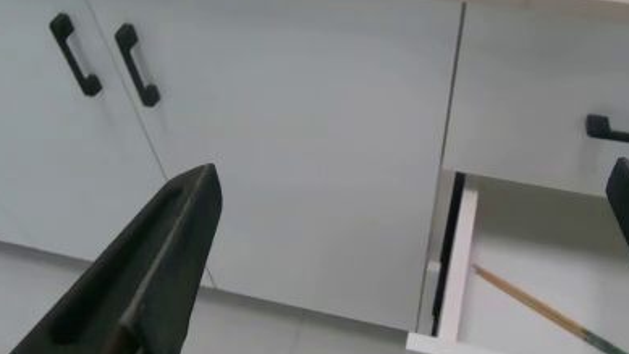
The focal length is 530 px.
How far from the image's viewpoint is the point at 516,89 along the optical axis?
0.494m

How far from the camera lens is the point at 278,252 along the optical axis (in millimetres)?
845

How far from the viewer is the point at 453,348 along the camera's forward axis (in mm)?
468

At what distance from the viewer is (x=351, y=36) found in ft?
1.671

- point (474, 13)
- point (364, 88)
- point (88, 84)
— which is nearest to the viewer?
point (474, 13)

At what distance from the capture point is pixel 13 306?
3.816 ft

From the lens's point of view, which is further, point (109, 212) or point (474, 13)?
point (109, 212)

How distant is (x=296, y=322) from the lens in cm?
108.7

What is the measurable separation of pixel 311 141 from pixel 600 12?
0.339 meters

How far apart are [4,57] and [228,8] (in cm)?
33.2

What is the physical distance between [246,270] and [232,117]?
35.4 centimetres

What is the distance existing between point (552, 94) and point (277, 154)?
13.06 inches

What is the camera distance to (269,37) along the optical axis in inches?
21.24

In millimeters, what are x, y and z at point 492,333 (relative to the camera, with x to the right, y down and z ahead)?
(227, 201, 652)

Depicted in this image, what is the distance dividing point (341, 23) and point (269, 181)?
0.276 metres

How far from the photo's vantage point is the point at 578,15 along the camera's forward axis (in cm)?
40.5

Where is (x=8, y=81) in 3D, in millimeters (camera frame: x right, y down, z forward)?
(-384, -120, 724)

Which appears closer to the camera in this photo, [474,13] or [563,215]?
[474,13]

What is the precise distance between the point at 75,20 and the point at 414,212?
0.443 meters

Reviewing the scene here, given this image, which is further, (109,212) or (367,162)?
(109,212)

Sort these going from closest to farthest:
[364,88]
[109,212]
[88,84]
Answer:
1. [364,88]
2. [88,84]
3. [109,212]

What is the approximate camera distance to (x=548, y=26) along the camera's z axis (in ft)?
1.427

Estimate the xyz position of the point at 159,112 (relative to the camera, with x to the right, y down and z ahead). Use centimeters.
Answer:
(-18.8, -7.9, 67.8)
